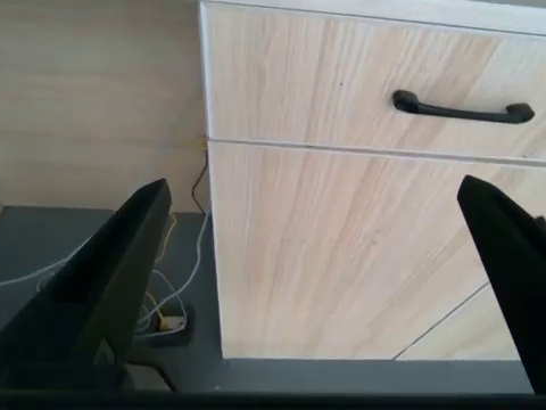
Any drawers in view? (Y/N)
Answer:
Y
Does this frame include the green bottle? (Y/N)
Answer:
N
